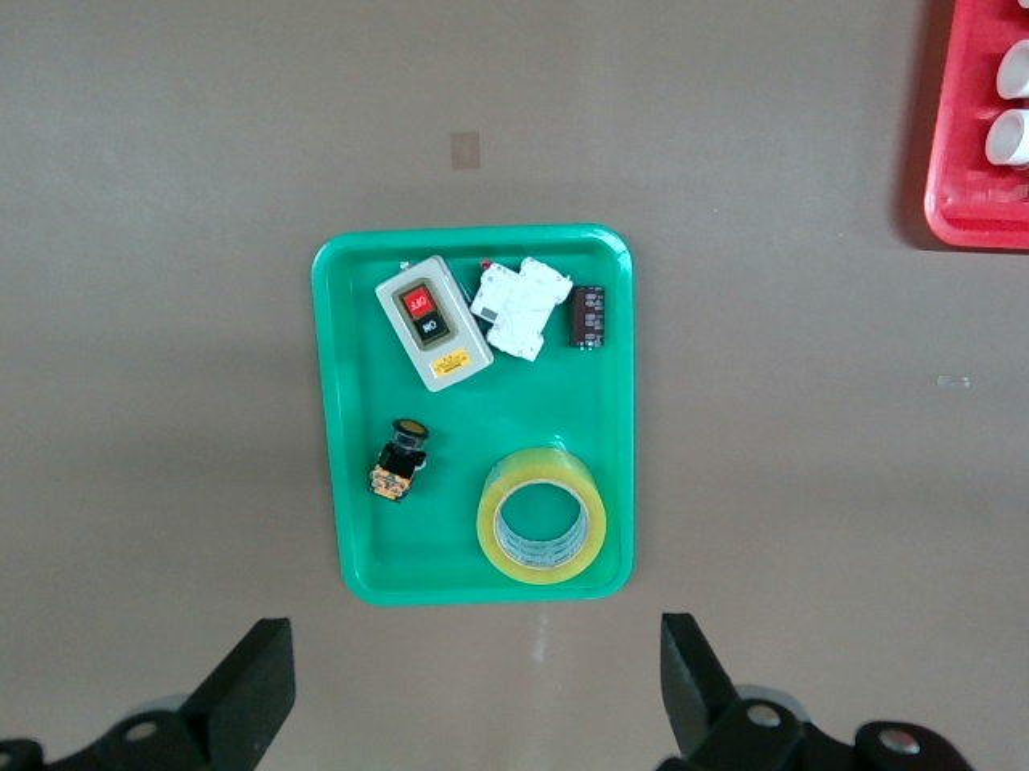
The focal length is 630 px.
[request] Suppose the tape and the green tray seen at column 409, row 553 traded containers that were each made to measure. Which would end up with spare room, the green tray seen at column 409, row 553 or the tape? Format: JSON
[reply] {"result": "the tape"}
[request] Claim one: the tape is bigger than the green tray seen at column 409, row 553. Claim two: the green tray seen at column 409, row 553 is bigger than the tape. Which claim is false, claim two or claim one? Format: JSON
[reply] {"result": "claim one"}
